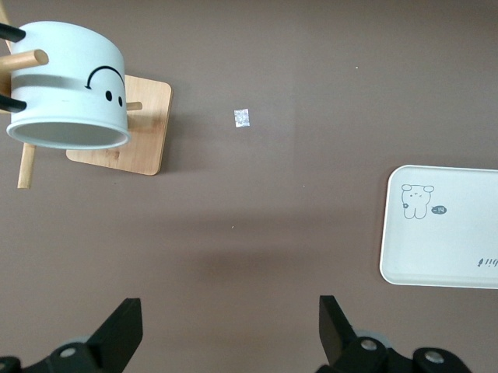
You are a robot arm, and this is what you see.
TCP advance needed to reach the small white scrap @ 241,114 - 37.2 centimetres.
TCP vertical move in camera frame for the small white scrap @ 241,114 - Up.
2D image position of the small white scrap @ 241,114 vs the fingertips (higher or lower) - Higher.
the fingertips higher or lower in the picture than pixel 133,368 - Higher.
